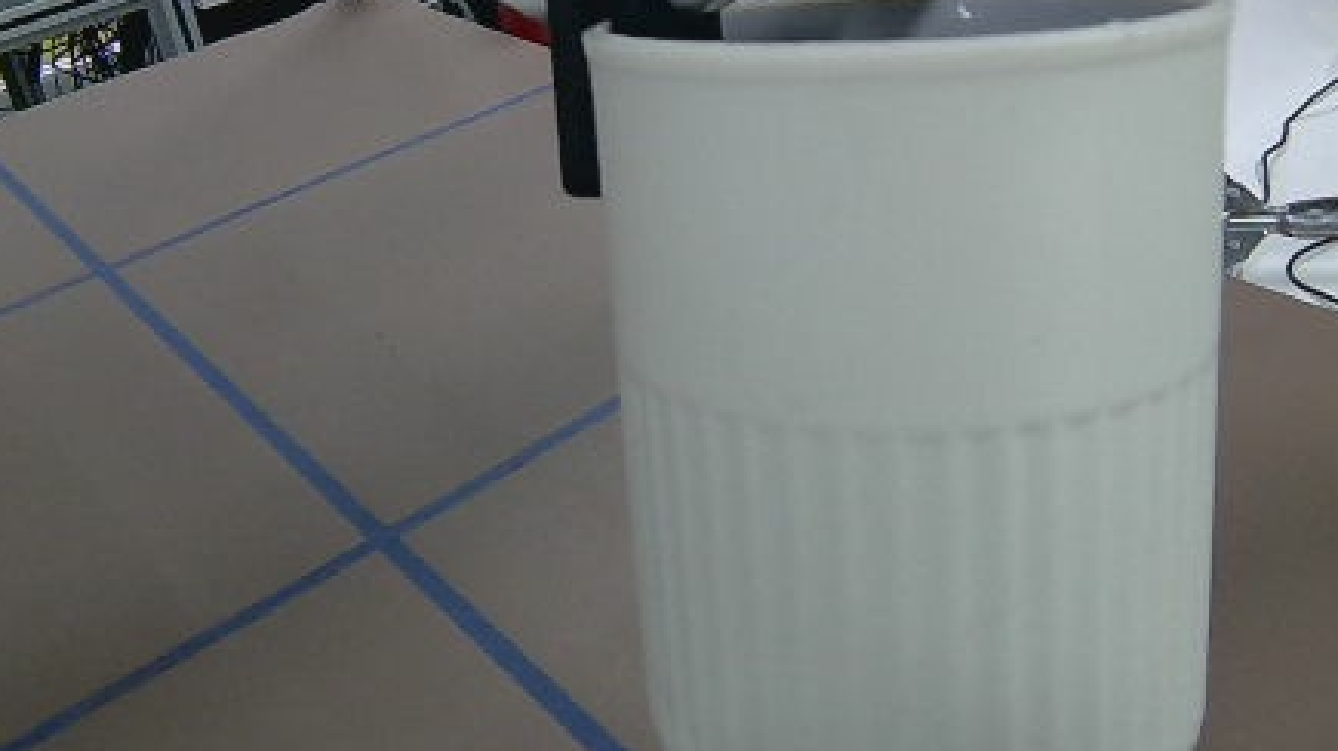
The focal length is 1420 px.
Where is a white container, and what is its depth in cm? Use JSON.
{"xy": [915, 223], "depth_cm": 15.5}
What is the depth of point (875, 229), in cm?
15.6
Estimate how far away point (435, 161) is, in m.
1.004
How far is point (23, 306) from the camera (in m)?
0.897
